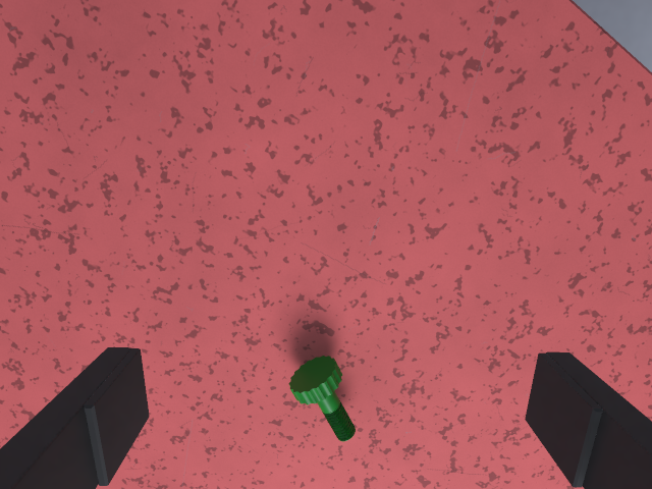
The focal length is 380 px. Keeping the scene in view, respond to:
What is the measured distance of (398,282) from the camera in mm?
211

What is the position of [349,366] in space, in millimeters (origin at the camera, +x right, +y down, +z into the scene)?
(14, 72, 226)

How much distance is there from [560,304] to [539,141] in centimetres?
9.2

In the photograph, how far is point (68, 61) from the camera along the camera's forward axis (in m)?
0.178

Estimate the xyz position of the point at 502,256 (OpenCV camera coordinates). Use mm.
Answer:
(95, 6, 207)

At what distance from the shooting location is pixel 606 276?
21.1 centimetres

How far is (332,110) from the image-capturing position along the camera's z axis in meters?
0.185

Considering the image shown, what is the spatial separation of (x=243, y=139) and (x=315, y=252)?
0.223ft

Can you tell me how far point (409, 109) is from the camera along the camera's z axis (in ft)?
0.608

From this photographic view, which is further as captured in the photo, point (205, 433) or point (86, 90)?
point (205, 433)

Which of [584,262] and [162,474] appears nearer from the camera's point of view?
[584,262]

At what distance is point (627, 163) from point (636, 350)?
11.1 centimetres

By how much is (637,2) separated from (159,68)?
101.8cm

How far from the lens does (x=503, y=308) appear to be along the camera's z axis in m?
0.216

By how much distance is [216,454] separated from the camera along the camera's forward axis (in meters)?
0.244

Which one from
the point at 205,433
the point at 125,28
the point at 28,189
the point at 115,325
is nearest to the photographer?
the point at 125,28

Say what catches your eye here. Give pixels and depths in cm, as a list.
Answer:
- bolt (319, 386): 19.7 cm

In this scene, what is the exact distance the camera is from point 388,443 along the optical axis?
24.2 centimetres
